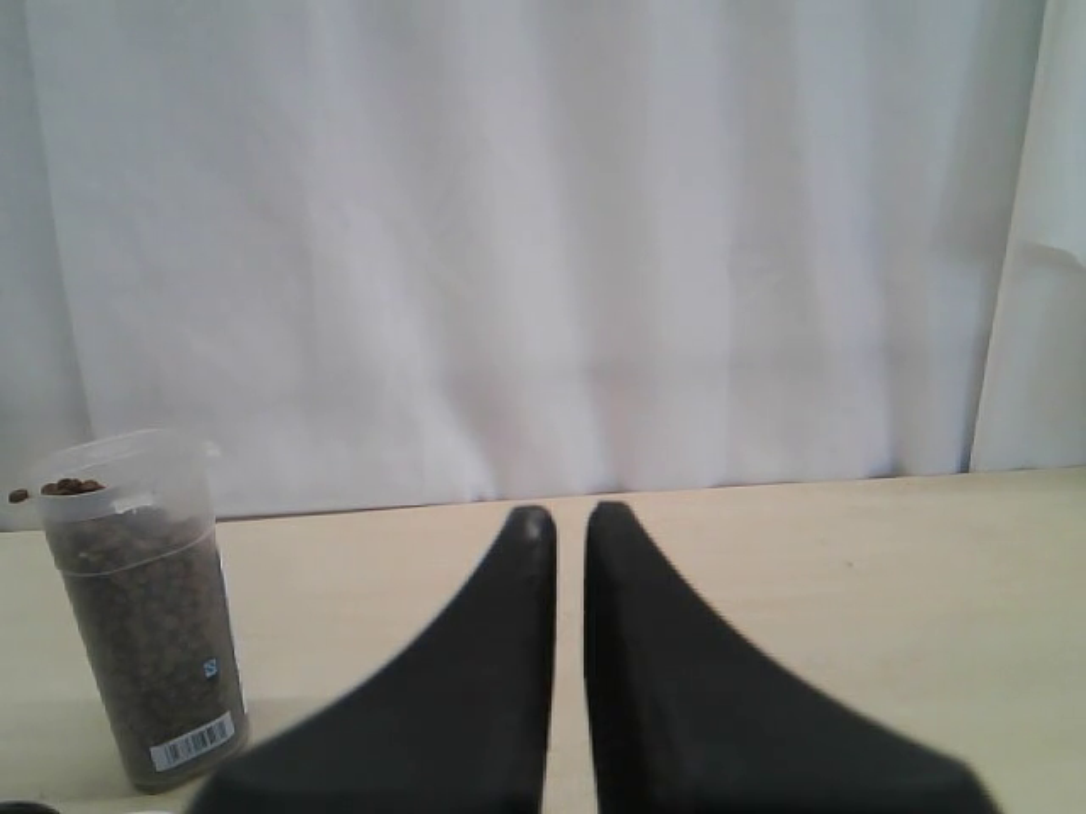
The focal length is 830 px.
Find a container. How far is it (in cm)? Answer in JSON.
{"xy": [133, 550], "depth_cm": 39.1}
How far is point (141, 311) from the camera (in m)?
0.668
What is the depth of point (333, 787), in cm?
5.1
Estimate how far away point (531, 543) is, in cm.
10.1
